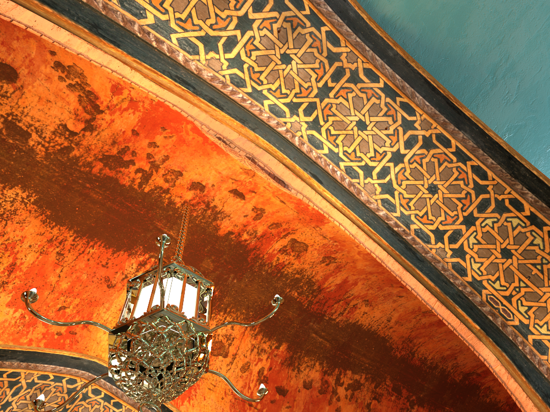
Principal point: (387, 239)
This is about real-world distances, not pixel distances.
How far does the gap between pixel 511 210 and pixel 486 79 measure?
1094 mm

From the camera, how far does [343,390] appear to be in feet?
16.8

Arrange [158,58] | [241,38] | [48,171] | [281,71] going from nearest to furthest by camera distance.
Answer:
1. [158,58]
2. [241,38]
3. [281,71]
4. [48,171]

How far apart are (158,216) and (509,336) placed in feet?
10.2

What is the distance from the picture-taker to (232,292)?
14.6 ft

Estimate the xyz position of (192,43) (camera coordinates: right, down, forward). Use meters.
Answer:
(-1.10, -1.09, 2.55)

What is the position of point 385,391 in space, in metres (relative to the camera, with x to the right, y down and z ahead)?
(0.03, 1.85, 5.53)

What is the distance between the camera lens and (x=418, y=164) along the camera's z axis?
328cm

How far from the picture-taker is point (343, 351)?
204 inches

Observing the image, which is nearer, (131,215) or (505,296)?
(505,296)

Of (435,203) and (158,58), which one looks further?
(435,203)

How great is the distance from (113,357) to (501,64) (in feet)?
10.5

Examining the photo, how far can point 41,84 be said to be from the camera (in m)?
3.31

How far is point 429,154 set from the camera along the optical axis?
10.7 feet

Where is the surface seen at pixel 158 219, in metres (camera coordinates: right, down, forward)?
(-1.99, -0.17, 4.02)

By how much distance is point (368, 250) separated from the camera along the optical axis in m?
3.40

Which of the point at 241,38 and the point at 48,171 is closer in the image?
the point at 241,38

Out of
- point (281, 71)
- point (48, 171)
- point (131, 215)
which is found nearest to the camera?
point (281, 71)

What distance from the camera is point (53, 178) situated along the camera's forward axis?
3604mm

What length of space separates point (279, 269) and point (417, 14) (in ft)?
8.79

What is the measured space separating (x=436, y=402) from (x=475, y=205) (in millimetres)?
3669

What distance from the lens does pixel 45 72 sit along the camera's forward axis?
10.6 feet

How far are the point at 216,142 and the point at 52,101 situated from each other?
4.31ft
